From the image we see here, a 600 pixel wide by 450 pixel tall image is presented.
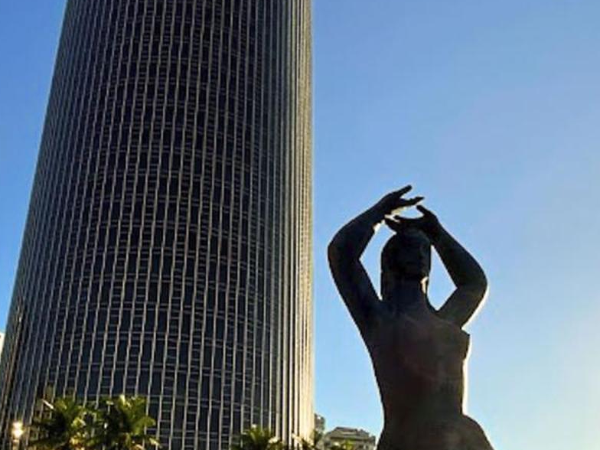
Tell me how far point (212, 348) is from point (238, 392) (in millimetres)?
5857

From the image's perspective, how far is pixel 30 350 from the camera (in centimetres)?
7721

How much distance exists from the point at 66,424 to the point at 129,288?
126 ft

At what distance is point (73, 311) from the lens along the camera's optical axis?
7732 cm

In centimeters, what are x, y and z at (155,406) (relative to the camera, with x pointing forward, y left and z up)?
(7234, 1559, -2004)

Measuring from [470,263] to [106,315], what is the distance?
7512cm

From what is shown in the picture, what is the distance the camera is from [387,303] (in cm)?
551

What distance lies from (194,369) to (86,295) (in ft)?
49.5

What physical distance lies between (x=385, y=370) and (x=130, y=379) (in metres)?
72.0

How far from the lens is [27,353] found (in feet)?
254

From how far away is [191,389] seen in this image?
2928 inches

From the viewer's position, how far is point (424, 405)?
4886mm

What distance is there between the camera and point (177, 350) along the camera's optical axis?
7565 cm

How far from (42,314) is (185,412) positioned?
20784 mm

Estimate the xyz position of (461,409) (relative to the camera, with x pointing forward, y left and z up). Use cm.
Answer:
(501, -122, -141)

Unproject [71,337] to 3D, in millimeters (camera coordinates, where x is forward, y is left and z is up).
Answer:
(75876, 25613, -13103)

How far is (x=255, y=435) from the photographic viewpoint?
43767 millimetres

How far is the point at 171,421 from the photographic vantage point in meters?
72.2
